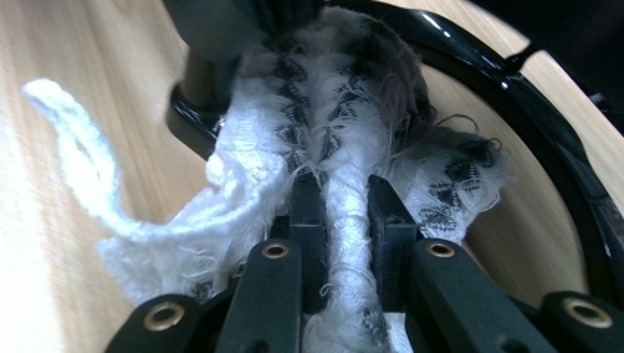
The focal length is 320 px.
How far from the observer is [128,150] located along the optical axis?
0.108 metres

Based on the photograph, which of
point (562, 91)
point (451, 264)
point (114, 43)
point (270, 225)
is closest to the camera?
point (451, 264)

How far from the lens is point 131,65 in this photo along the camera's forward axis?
0.124 metres

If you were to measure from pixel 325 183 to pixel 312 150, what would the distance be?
0.046 feet

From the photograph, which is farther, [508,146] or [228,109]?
[508,146]

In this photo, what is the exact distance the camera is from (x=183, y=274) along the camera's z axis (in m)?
0.080

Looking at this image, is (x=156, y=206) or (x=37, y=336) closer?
(x=37, y=336)

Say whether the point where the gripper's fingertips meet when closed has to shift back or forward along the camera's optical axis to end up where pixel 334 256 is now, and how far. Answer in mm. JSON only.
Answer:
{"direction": "back", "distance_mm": 32}

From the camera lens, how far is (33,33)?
113 millimetres

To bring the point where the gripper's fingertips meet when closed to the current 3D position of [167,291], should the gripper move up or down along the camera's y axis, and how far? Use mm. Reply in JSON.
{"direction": "down", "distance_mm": 20}

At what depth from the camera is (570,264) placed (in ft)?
0.627

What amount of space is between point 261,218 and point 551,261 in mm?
183

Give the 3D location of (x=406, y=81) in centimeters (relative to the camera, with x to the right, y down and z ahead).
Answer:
(4.0, -3.9, 13.1)

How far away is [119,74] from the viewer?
0.120 meters

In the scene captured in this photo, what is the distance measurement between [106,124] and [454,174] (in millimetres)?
122

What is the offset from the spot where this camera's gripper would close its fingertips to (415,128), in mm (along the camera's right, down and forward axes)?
(34, -28, 18)

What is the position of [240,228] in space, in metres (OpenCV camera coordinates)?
(-0.019, 0.014, 0.087)

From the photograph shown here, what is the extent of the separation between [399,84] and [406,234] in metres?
0.075

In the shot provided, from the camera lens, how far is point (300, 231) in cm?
7.6

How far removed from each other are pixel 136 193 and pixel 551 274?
0.692ft

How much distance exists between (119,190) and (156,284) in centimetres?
3.0

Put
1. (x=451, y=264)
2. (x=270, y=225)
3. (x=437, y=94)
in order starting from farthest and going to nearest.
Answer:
1. (x=437, y=94)
2. (x=270, y=225)
3. (x=451, y=264)

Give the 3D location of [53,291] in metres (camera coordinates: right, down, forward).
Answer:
(-0.066, 0.030, 0.082)

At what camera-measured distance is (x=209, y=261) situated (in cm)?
8.3

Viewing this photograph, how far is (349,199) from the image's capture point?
0.291ft

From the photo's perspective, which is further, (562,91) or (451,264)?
(562,91)

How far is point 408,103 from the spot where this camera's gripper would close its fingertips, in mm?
52
